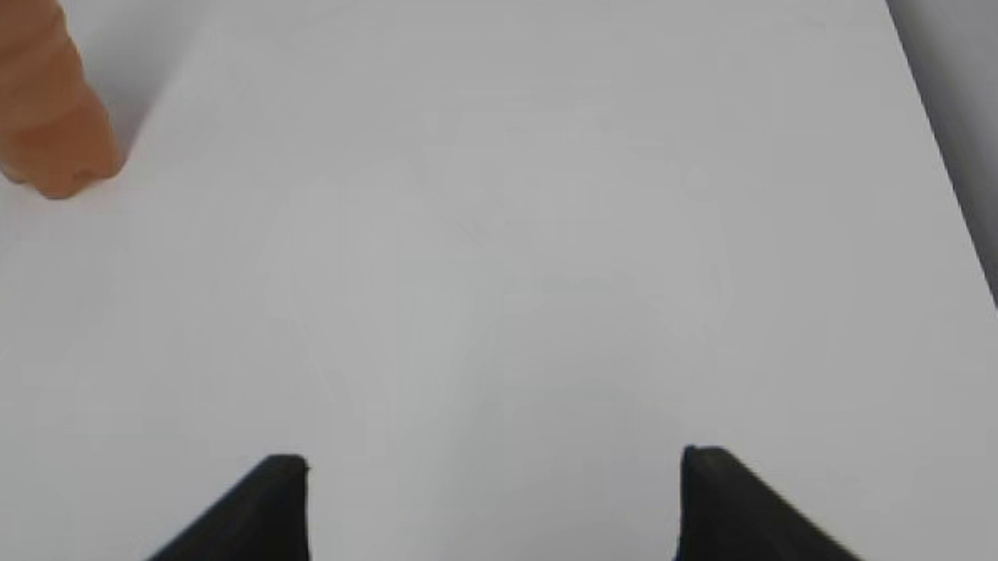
TCP approach offset of the bottle: 32.8 cm
the bottle horizontal offset from tool tip: 22.0 cm left
